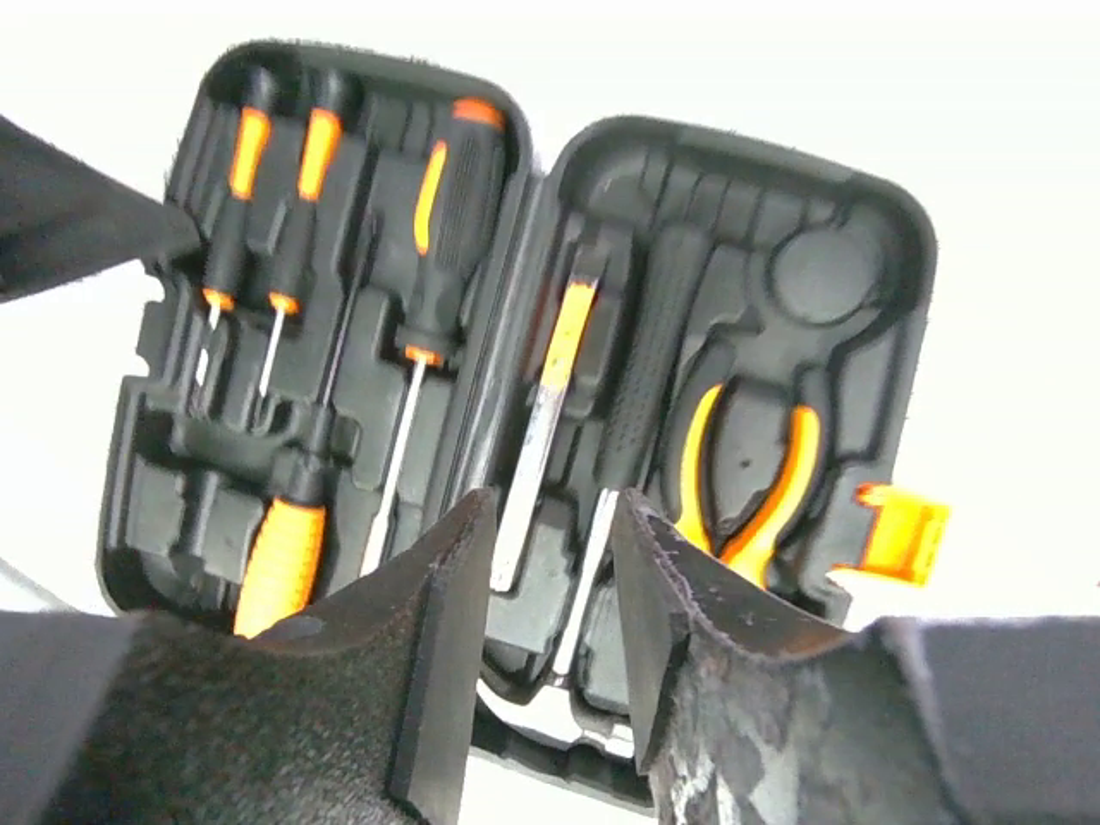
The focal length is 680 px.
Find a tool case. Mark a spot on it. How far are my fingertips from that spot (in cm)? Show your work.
Where the fingertips would meet: pixel (553, 504), depth ≈ 14.9 cm
Tool case: pixel (812, 282), depth ≈ 25.0 cm
Forward = object depth - fingertip depth = 25.0 - 14.9 = 10.1 cm
Right of the fingertips ≈ 9.6 cm
Down from the fingertips ≈ -7.0 cm
Distance = √(forward² + right² + down²) = √(10.1² + 9.6² + (-7.0)²) = 15.6 cm
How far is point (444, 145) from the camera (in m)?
0.252
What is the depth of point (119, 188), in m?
0.247
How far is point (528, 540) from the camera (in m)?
0.262
